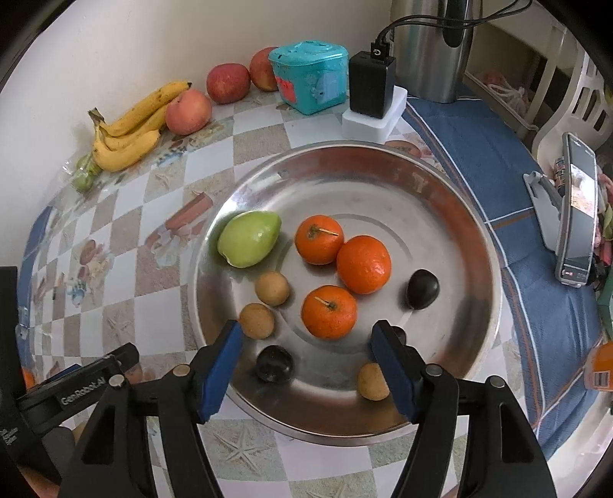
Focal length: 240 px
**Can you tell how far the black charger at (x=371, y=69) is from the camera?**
6.0 inches.

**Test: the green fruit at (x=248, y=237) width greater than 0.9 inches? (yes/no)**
Yes.

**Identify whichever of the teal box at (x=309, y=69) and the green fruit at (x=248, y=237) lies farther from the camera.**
The teal box lies farther out.

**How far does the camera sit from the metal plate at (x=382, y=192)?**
Roughly 7.9 inches.

